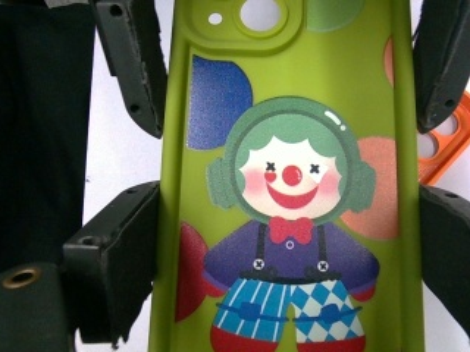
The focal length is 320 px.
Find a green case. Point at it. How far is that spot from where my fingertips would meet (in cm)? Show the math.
Where the fingertips would meet: at (279, 194), depth ~ 11.2 cm
Green case: at (290, 254), depth ~ 7.6 cm
Ahead = object depth - fingertip depth = 7.6 - 11.2 = -3.6 cm
Right of the fingertips ~ 0.0 cm
Down from the fingertips ~ 1.2 cm
Total distance = sqrt(ahead**2 + right**2 + down**2) = sqrt((-3.6)**2 + 0.0**2 + 1.2**2) = 3.8 cm
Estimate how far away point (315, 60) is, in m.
0.086
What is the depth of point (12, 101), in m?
0.227
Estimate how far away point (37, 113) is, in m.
0.230
